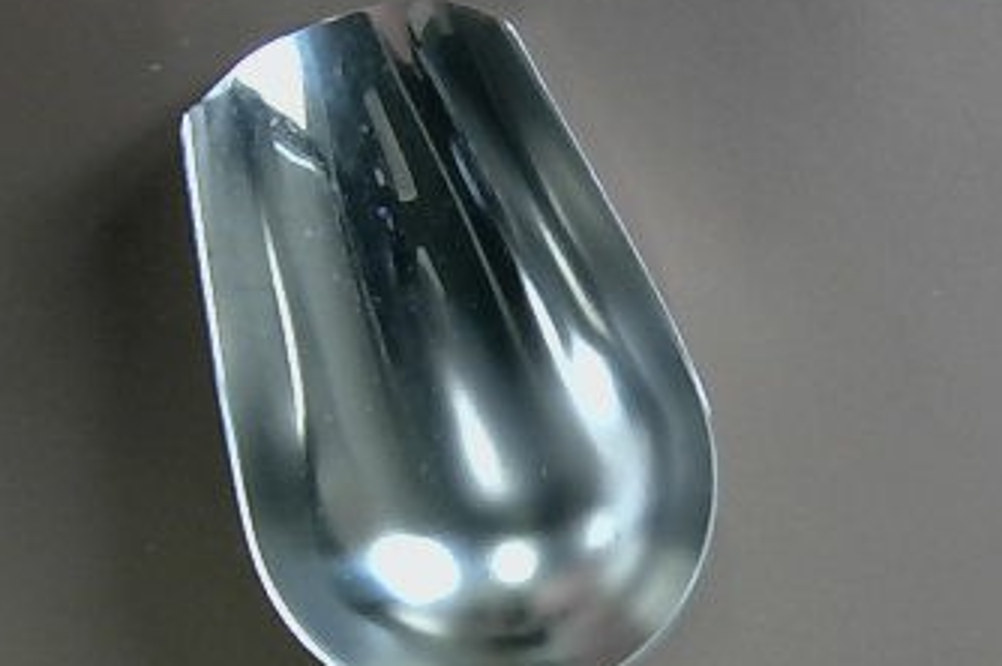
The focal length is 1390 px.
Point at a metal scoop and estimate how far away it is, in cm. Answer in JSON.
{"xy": [469, 430], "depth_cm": 29.6}
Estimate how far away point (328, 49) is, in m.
0.287
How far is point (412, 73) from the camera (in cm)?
28.5
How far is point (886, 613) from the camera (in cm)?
34.0
